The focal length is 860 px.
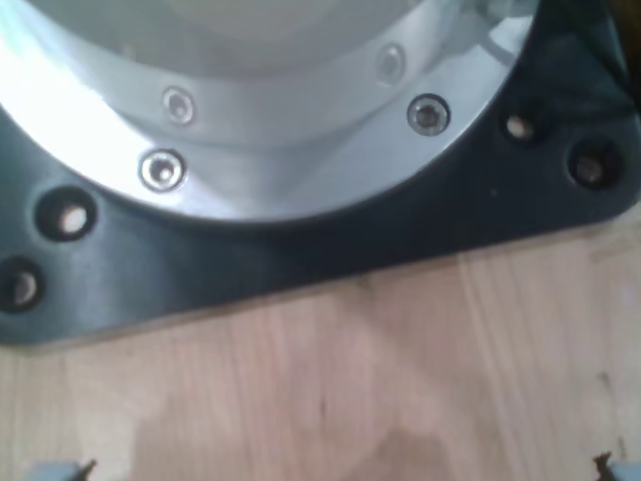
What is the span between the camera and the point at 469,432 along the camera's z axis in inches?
7.32

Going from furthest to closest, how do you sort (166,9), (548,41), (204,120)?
1. (548,41)
2. (204,120)
3. (166,9)

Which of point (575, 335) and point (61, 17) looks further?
point (575, 335)

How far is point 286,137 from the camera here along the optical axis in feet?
0.442

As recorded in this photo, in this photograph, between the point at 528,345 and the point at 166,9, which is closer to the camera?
the point at 166,9

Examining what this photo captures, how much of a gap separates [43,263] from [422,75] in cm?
9.4

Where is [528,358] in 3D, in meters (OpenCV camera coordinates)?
(0.046, 0.026, 0.188)

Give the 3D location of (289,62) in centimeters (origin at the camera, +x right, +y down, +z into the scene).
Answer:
(-0.4, -2.2, 10.5)

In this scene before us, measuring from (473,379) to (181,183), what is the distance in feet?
0.248

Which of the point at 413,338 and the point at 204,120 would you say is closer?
the point at 204,120

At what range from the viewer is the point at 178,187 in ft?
0.549

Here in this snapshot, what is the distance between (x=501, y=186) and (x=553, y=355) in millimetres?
39

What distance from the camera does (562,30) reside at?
0.171m

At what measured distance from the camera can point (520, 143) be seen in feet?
0.561

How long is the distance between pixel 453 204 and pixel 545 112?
0.028m

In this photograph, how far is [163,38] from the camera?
3.83 inches

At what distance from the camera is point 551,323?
189 millimetres

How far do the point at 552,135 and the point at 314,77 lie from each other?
0.305 ft

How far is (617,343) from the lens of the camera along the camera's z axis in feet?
0.616

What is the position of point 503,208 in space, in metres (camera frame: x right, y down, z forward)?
(0.040, -0.007, 0.187)

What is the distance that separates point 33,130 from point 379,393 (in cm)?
8.9

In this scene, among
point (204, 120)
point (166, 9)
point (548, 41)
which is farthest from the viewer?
point (548, 41)

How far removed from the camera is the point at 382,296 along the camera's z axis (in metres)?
0.190
